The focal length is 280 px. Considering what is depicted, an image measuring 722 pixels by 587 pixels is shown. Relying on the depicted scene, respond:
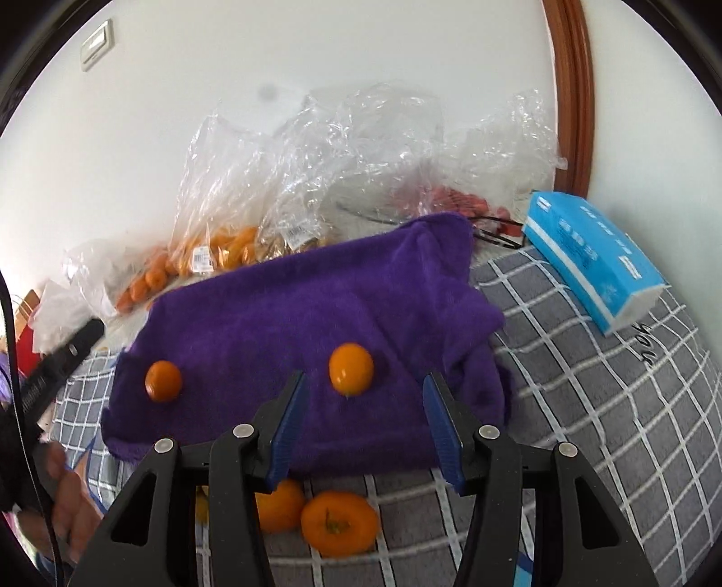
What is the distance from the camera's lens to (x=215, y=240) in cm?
33.8

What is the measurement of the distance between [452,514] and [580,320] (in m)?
0.181

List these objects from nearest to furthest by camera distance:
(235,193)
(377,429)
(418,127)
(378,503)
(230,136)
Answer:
(378,503), (377,429), (418,127), (230,136), (235,193)

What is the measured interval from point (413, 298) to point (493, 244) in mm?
124

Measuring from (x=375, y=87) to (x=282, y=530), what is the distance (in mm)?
492

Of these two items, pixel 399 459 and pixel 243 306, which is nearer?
pixel 399 459

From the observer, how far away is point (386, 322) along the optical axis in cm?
23.3

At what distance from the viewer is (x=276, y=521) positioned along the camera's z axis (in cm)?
12.1

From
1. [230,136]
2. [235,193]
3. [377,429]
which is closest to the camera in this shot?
[377,429]

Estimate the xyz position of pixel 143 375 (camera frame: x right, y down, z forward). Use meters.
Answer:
(-0.235, 0.071, 0.216)

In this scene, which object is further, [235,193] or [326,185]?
[235,193]

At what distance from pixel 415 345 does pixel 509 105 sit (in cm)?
35.1

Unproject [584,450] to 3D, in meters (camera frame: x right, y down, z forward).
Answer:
(0.141, 0.092, 0.121)

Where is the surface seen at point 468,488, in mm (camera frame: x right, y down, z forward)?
(28, 49, 61)

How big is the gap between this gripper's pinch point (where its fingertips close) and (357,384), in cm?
5.5

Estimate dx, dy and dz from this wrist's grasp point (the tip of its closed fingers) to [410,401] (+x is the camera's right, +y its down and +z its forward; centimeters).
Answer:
(2.9, 2.6, 5.0)

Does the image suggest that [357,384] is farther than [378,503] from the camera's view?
Yes

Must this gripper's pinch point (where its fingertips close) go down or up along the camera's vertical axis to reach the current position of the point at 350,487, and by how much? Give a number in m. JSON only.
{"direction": "down", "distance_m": 0.077}

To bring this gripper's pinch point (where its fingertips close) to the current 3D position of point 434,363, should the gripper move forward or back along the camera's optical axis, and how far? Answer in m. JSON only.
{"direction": "forward", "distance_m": 0.067}

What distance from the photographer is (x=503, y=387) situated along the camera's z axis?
16.0 centimetres

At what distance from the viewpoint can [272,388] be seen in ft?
0.685

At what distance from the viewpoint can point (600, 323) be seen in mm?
177

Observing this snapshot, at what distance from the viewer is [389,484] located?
14.7 centimetres

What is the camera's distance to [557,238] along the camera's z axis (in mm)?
217

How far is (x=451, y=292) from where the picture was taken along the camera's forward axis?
0.203 metres

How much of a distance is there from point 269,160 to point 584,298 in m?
0.394

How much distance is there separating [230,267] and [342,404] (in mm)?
253
